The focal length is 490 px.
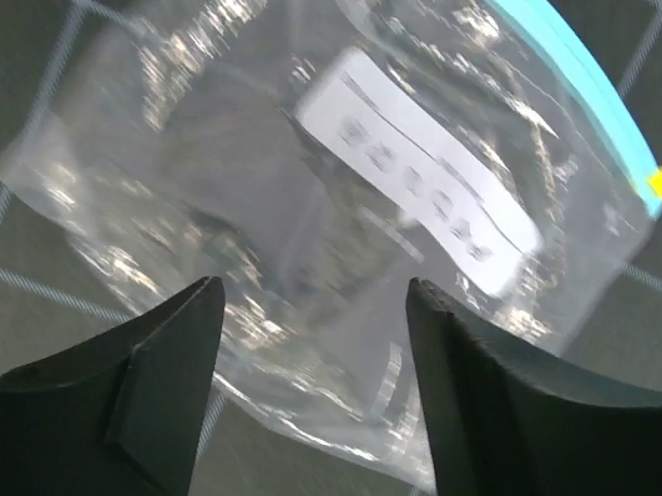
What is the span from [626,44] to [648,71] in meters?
0.017

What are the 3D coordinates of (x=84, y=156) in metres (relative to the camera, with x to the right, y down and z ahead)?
(-0.094, -0.035, 0.183)

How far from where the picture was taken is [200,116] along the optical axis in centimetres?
18.7

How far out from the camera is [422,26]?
0.637 feet

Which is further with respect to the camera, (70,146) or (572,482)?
(70,146)

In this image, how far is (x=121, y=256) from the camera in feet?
0.631

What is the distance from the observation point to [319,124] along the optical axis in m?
0.195

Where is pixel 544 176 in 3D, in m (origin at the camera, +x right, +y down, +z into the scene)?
(0.094, -0.032, 0.215)

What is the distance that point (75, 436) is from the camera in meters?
0.063

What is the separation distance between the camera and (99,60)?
0.178 meters

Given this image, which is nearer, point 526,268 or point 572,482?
point 572,482

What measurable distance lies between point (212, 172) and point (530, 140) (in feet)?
0.444

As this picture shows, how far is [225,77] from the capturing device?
0.186m

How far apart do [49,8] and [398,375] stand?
20.3 cm

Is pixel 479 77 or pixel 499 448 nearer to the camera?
pixel 499 448

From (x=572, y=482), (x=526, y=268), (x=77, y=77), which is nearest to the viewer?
(x=572, y=482)

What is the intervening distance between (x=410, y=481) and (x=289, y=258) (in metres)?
0.123

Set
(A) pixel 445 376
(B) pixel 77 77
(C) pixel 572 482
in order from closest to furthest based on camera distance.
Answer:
1. (C) pixel 572 482
2. (A) pixel 445 376
3. (B) pixel 77 77

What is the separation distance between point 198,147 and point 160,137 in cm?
1.5

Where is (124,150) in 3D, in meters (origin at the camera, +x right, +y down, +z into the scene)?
(-0.080, -0.038, 0.185)

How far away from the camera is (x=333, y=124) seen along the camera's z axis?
0.196m

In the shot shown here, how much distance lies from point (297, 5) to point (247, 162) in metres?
0.063

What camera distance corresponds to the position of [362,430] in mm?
224
